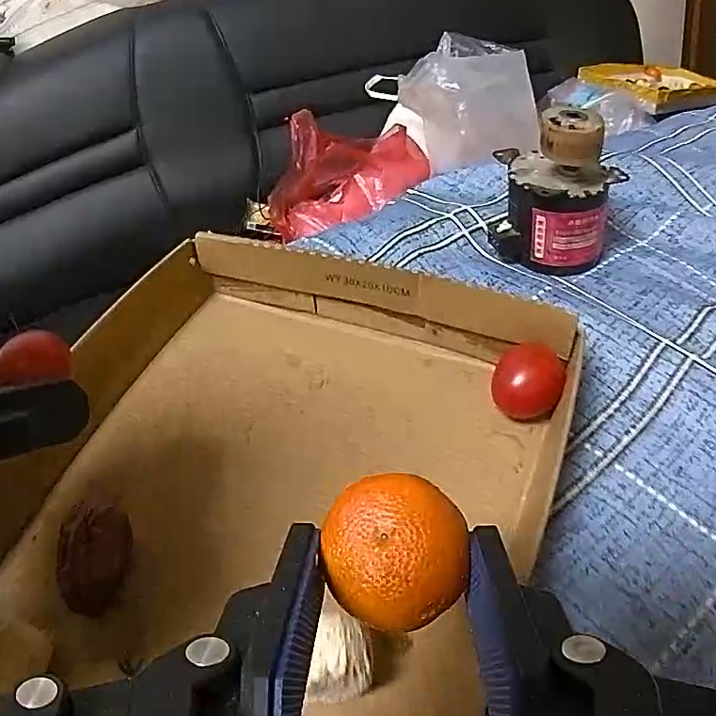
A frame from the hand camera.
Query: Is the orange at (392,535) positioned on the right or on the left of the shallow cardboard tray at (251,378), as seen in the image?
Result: Right.
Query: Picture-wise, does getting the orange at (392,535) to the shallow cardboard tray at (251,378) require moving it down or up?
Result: Up.
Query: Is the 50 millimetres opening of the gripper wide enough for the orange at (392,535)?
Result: Yes.
